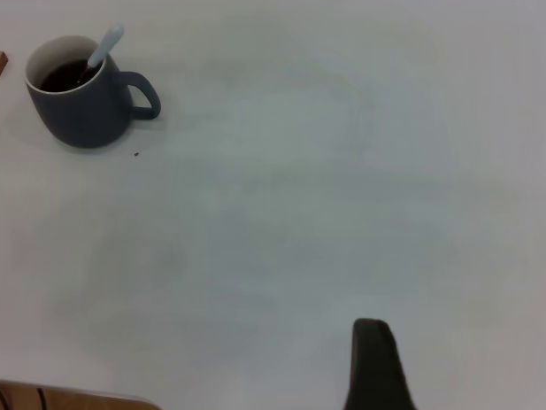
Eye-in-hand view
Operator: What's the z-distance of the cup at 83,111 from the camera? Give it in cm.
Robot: Around 53.6 centimetres
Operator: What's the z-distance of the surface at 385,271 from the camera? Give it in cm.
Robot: Around 51.3 centimetres
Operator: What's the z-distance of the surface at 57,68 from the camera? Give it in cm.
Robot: Around 55.8 centimetres
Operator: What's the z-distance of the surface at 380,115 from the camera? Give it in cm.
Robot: Around 60.7 centimetres
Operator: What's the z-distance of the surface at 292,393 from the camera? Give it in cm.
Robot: Around 45.8 centimetres
